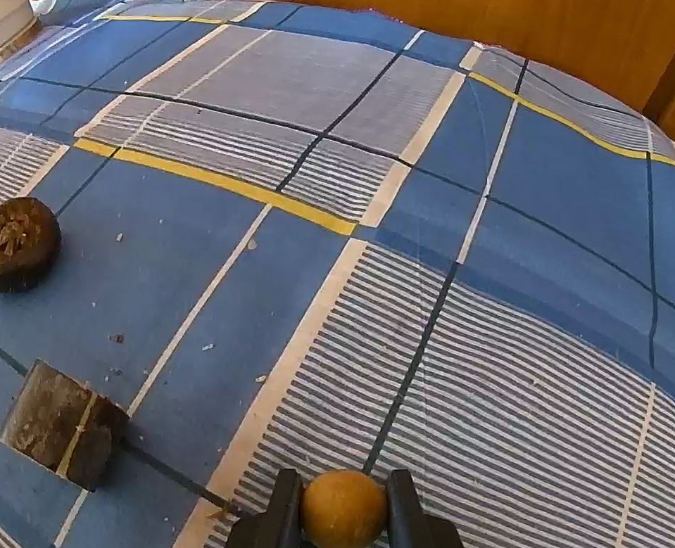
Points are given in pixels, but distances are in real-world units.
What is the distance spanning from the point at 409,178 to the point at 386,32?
0.516 ft

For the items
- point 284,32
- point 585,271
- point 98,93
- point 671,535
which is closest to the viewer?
point 671,535

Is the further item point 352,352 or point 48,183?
point 48,183

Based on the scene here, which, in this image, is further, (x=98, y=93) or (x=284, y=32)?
(x=284, y=32)

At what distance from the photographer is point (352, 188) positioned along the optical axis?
181 millimetres

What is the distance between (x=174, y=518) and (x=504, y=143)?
0.724ft

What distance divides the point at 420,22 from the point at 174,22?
0.639ft

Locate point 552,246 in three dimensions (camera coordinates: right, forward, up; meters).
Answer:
(0.092, 0.171, 0.015)

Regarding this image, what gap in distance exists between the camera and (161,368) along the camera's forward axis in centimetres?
13.2

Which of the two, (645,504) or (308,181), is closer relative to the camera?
(645,504)

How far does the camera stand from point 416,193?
181 mm

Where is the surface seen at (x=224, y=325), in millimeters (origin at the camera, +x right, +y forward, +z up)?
(-38, 142, -17)

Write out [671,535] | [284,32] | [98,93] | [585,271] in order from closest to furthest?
1. [671,535]
2. [585,271]
3. [98,93]
4. [284,32]

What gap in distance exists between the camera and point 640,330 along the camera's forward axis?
0.151 m

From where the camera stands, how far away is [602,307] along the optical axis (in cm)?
15.6

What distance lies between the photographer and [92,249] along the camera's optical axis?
160 millimetres

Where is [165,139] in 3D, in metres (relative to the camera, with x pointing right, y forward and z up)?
(-0.085, 0.199, 0.071)

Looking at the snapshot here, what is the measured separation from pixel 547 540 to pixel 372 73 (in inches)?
9.69

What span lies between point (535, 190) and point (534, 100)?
0.307 feet

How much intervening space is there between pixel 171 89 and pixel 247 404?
0.195 m

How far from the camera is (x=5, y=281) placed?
0.135 metres

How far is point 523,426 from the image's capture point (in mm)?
126

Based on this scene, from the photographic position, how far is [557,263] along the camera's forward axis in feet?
0.544
